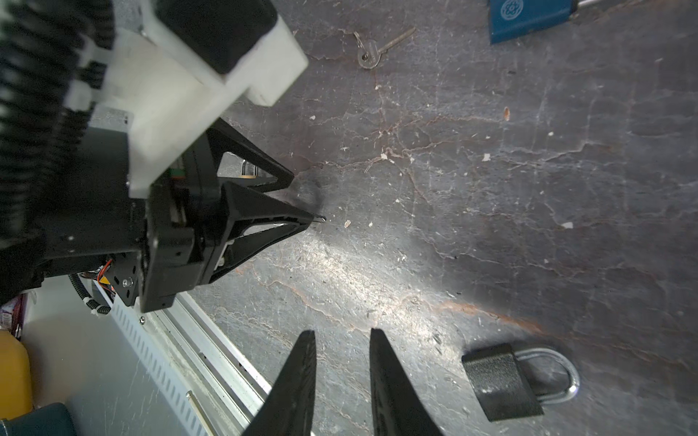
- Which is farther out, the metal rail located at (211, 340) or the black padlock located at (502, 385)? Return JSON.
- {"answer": "metal rail"}
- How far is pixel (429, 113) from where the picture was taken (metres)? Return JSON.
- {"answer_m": 0.163}
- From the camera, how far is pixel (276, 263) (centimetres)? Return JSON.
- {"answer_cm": 22.1}
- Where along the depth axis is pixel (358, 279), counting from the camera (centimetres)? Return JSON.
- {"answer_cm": 18.5}
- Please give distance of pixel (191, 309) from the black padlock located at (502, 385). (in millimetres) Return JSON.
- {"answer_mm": 299}
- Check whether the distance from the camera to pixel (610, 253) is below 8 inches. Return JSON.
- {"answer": true}
